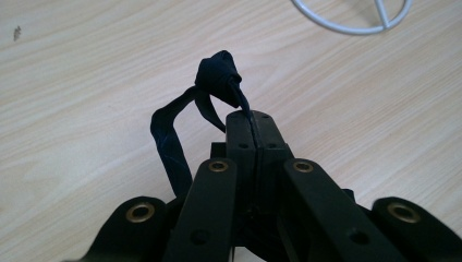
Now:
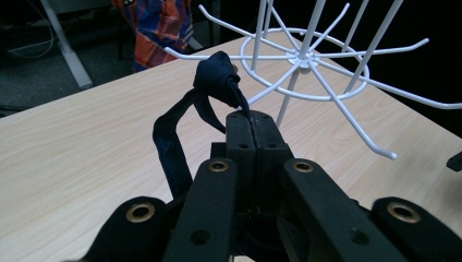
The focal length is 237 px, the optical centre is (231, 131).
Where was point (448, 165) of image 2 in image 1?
out of view
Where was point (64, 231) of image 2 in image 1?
[102, 12]
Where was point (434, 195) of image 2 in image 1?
out of view
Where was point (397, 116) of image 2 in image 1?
out of view
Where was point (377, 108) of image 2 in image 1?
out of view
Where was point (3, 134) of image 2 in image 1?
out of view
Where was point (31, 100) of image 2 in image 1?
out of view
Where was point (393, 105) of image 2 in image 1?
out of view
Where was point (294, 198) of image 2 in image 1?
on the gripper
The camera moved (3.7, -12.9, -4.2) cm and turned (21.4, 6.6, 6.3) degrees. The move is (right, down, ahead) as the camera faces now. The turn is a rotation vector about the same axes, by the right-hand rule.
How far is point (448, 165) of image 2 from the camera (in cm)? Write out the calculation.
In image 1: out of view, so can't triangulate
Estimated depth: about 34.2 cm
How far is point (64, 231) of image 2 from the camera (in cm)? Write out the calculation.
In image 1: (102, 12)
Lens distortion: small
With the camera's turn undone = (102, 12) rotated by (-21.4, -6.6, -6.3) degrees = (72, 120)
Parallax in y = 120 - 231 = -111 px
Pixels from centre = 120 - 131 = -11 px
Depth = (focal length * move down - pixels from centre * move ahead) / parallax = (237 * (-12.9) - (-11) * (-4.2)) / (-111) = (-3057.3 - 46.2) / (-111) = -3103.5 / (-111) = 28.0 cm
